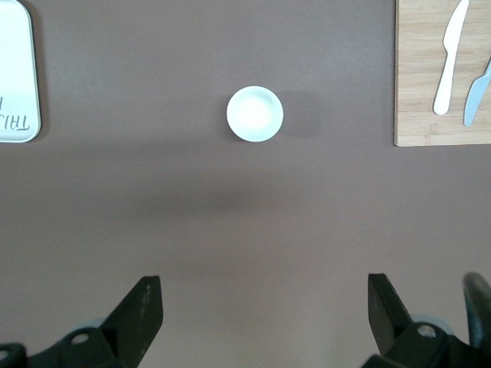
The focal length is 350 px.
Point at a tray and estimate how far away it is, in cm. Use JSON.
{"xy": [9, 50], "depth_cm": 53.8}
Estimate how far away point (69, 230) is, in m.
0.588
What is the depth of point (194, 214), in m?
0.584
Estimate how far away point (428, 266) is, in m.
0.600
